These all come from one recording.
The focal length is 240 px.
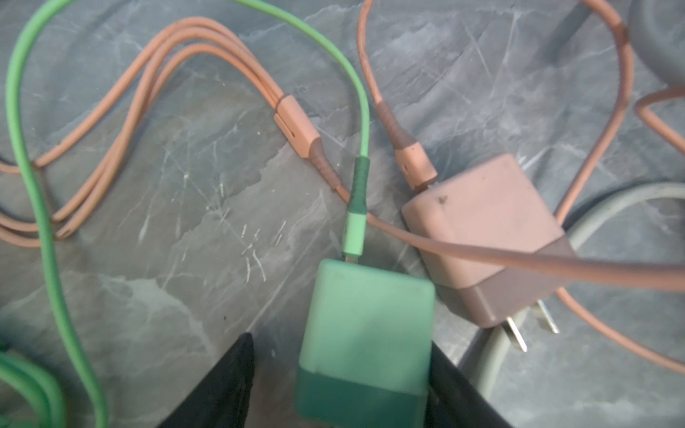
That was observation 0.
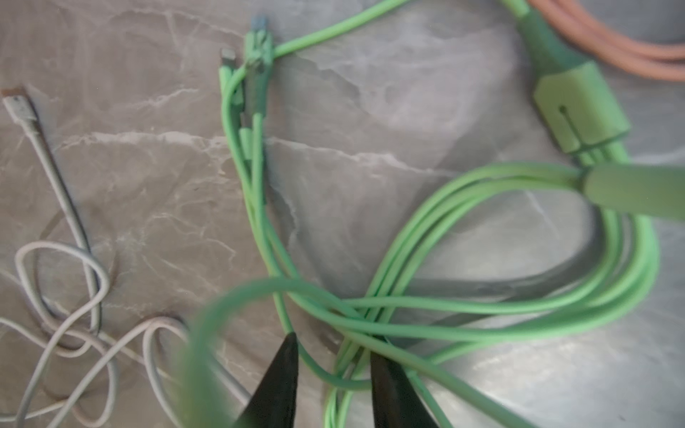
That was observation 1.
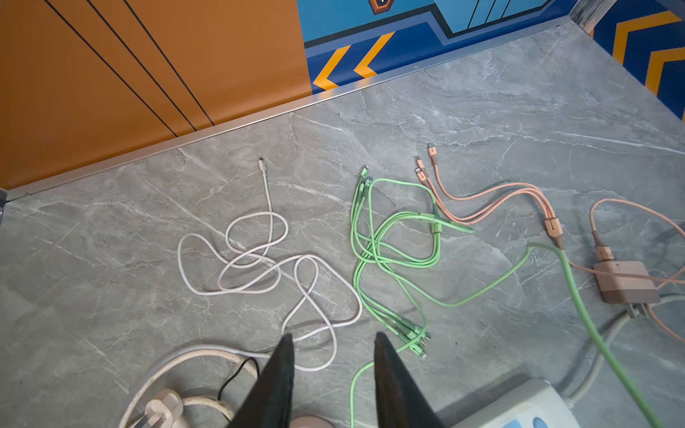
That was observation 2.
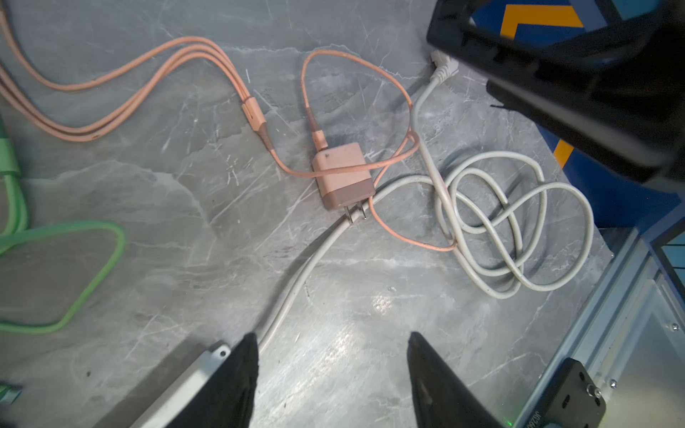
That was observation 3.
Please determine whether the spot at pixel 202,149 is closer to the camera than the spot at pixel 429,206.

yes

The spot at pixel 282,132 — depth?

about 21.2 cm

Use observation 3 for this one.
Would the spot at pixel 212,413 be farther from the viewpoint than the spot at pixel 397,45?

no

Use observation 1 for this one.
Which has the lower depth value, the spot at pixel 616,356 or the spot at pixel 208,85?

the spot at pixel 616,356

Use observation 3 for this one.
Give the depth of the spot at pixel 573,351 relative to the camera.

about 28.2 cm

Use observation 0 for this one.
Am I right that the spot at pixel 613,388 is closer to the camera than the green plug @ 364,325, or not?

no

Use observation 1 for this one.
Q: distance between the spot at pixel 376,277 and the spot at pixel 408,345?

about 2.9 cm

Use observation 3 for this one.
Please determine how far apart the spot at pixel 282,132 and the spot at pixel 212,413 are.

about 18.9 cm

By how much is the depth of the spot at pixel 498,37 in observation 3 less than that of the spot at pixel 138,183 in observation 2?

33.7 cm

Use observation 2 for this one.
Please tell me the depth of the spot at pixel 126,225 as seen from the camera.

about 38.2 cm

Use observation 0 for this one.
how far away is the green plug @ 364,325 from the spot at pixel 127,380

about 10.2 cm

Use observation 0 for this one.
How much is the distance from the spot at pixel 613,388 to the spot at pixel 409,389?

about 9.4 cm

